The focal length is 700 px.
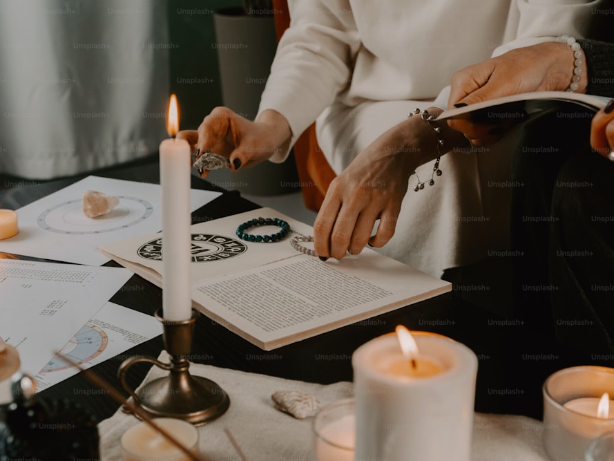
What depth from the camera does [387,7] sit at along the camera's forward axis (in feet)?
4.38

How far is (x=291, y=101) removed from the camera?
4.30 ft

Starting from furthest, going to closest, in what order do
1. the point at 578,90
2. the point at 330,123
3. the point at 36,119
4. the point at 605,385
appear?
the point at 36,119, the point at 330,123, the point at 578,90, the point at 605,385

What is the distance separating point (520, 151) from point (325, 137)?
0.52 m

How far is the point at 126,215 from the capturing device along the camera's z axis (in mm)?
1107

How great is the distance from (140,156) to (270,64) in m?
0.77

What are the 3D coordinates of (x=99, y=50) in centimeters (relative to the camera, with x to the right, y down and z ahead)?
(-79, -68, 262)

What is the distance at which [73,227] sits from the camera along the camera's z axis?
3.44ft

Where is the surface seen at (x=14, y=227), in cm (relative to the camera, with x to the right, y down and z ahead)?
(-43, -1, 101)

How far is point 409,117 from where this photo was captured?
44.9 inches

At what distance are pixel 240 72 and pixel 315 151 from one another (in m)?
0.77

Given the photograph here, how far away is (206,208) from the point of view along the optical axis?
1.13 meters

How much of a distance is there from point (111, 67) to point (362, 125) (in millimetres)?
1612

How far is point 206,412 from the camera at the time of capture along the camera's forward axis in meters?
0.57

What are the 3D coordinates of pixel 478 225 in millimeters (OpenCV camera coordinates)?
(299, -8, 1216)

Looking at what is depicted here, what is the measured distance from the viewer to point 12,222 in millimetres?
996

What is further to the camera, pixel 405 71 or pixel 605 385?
pixel 405 71

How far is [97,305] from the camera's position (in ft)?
2.59

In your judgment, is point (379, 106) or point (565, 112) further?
point (379, 106)

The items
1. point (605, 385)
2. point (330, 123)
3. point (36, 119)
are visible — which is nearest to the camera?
point (605, 385)

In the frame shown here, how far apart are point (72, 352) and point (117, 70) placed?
219 centimetres

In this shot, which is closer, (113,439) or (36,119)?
(113,439)

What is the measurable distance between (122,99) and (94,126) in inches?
6.1
